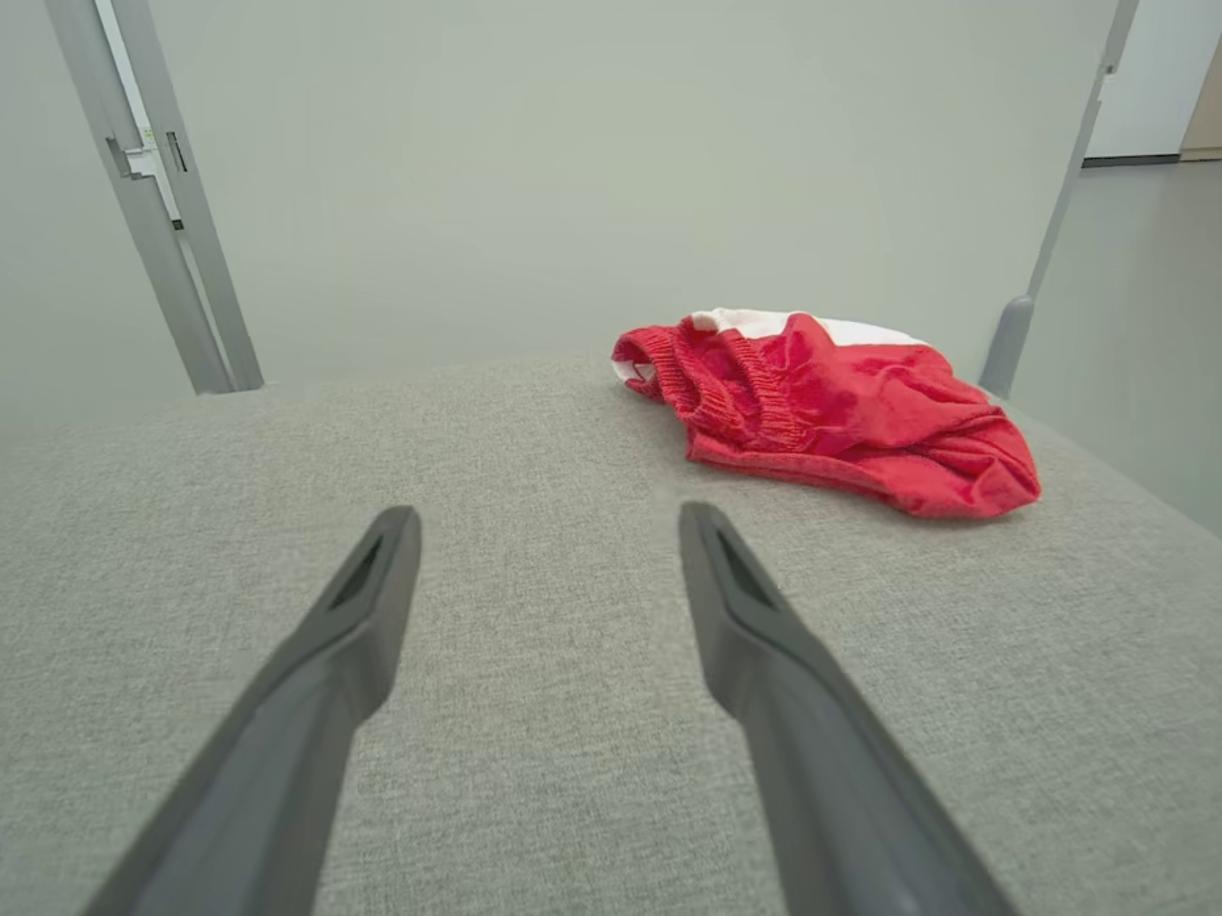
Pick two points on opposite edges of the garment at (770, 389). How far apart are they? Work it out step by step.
True size ≈ 20.1 cm
Edge pixels: (614, 351), (1031, 454)
Apparent size = √((1031 - 614)² + (454 - 351)²) = 430 px
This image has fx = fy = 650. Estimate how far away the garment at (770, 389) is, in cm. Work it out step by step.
Depth = focal length · true size / apparent size = 650 · 20.1 / 430 = 30.4 cm
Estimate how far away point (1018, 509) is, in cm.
27.5
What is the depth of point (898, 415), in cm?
28.1
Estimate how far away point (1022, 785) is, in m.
0.175
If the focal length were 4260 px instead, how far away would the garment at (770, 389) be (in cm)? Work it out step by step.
Depth = focal length · true size / apparent size = 4260 · 20.1 / 430 = 199.1 cm
